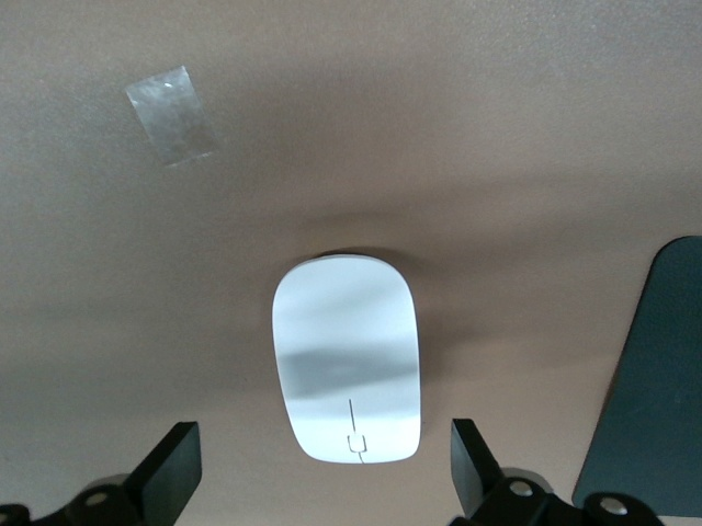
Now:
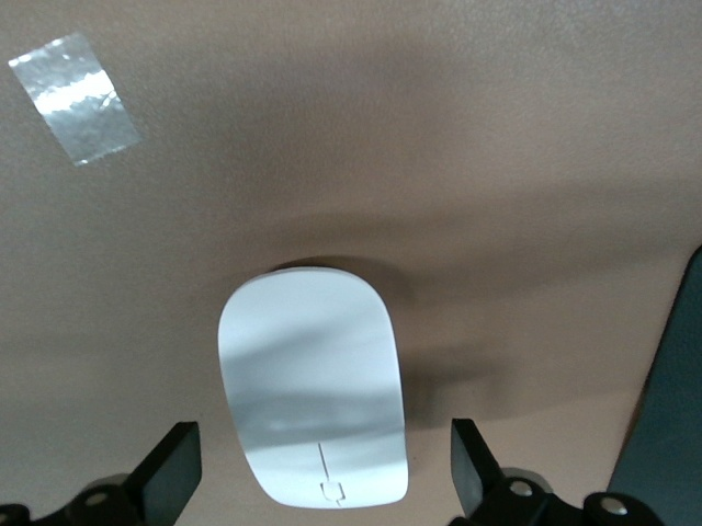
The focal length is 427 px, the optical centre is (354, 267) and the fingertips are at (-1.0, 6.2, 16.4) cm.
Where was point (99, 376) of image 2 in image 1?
[162, 342]
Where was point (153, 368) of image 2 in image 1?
[209, 337]
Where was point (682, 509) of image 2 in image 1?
[650, 474]
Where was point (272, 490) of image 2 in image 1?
[305, 443]
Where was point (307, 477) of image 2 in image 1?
[340, 426]
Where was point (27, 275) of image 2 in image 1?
[114, 256]
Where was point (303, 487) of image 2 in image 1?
[332, 438]
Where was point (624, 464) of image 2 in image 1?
[602, 431]
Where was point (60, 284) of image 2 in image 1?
[140, 263]
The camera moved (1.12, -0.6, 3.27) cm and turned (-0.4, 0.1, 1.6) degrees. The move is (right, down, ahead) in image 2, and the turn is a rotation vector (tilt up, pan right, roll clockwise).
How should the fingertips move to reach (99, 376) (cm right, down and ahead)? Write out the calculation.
Same point in image 1: (162, 342)
Lens distortion: small
Without the rotation = (162, 342) rotated by (0.4, -0.1, -1.6) degrees = (163, 344)
Shift in x = 163 − 99 = 64 px
Pixels from centre = 163 − 354 = -191 px
Depth = (focal length × move right − pixels from centre × move ahead) / shift = (427 × 1.12 − (-191) × 3.27) / 64 = (478.24 − (-624.57)) / 64 = 1102.81 / 64 = 17.2 cm
Right of the camera = (x − centre x) × depth / focal length = (99 − 354) × 17.2 / 427 = -10.3 cm
Down from the camera = (y − centre y) × depth / focal length = (376 − 267) × 17.2 / 427 = 4.4 cm
Offset = (right, down, depth) − fingertips = (-10.3, 4.4, 17.2) − (-1.0, 6.2, 16.4) = (-9.3, -1.8, 0.8) cm
Between the fingers? no
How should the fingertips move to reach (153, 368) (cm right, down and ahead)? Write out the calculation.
Same point in image 1: (209, 337)
Lens distortion: small
Without the rotation = (209, 337) rotated by (0.4, -0.1, -1.6) degrees = (210, 338)
Shift in x = 210 − 153 = 57 px
Pixels from centre = 210 − 354 = -144 px
Depth = (focal length × move right − pixels from centre × move ahead) / shift = (427 × 1.12 − (-144) × 3.27) / 57 = (478.24 − (-470.88)) / 57 = 949.12 / 57 = 16.7 cm
Right of the camera = (x − centre x) × depth / focal length = (153 − 354) × 16.7 / 427 = -7.9 cm
Down from the camera = (y − centre y) × depth / focal length = (368 − 267) × 16.7 / 427 = 4.0 cm
Offset = (right, down, depth) − fingertips = (-7.9, 4.0, 16.7) − (-1.0, 6.2, 16.4) = (-6.9, -2.2, 0.3) cm
Between the fingers? no
